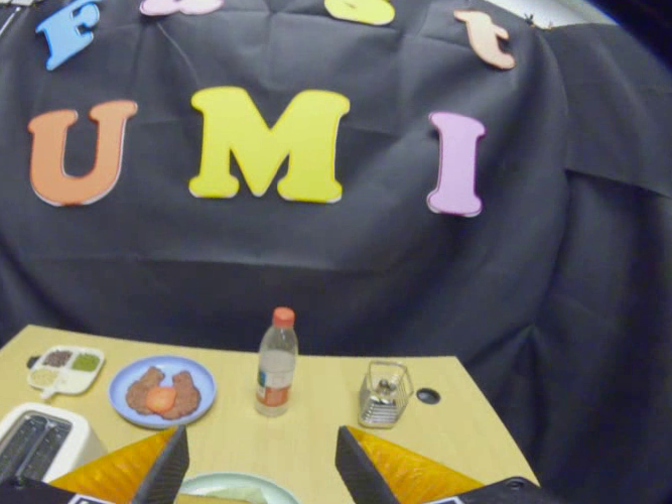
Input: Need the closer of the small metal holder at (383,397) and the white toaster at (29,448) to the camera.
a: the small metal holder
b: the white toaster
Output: b: the white toaster
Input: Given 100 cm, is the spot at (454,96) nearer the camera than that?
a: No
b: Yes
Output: b: Yes
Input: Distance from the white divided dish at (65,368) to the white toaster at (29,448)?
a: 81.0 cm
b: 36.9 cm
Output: b: 36.9 cm
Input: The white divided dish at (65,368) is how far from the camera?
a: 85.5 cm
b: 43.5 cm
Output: b: 43.5 cm
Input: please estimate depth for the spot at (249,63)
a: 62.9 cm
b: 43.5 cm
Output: a: 62.9 cm
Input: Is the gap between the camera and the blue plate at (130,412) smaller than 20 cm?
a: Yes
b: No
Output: b: No
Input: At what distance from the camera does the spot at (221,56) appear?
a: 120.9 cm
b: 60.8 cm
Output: b: 60.8 cm
